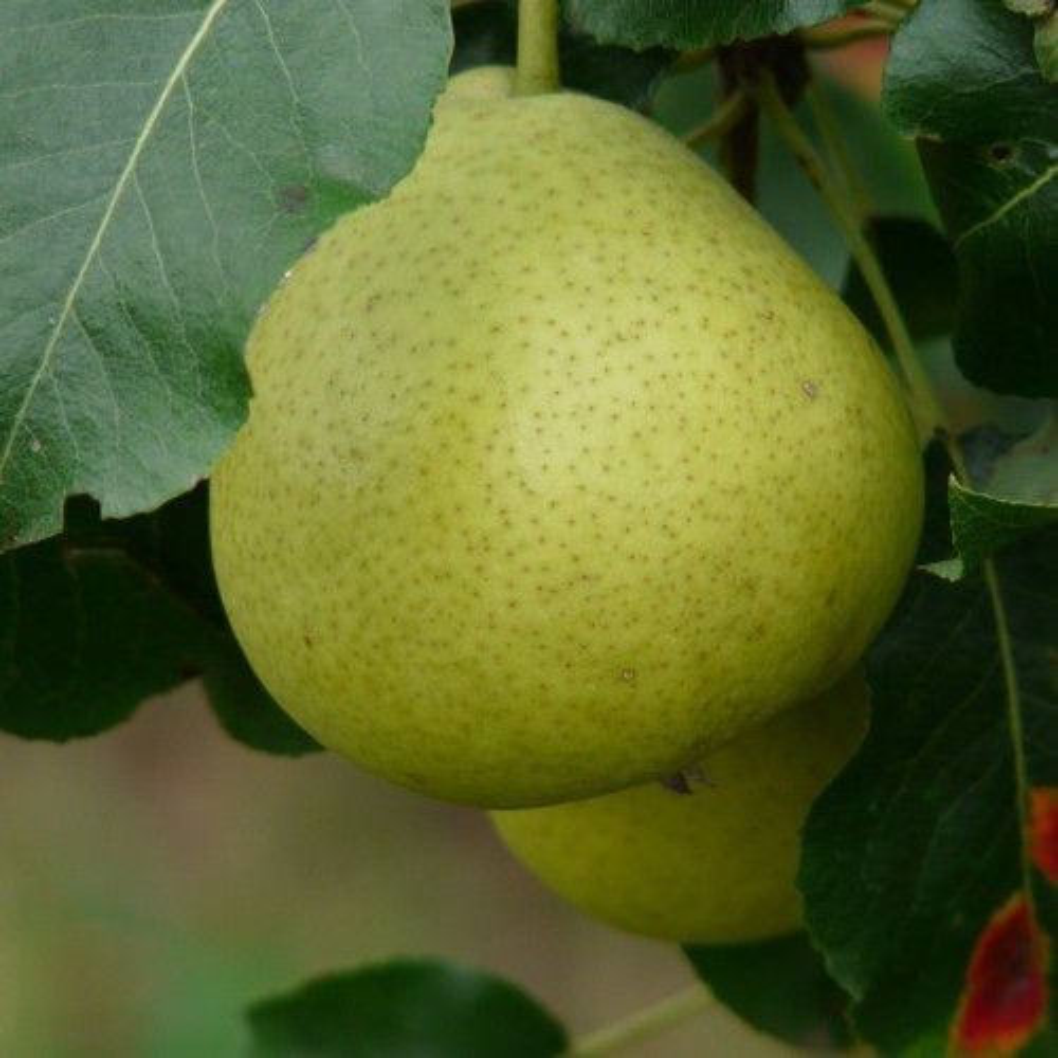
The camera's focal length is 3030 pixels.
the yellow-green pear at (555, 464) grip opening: 2.7 in
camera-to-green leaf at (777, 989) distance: 15.9 in
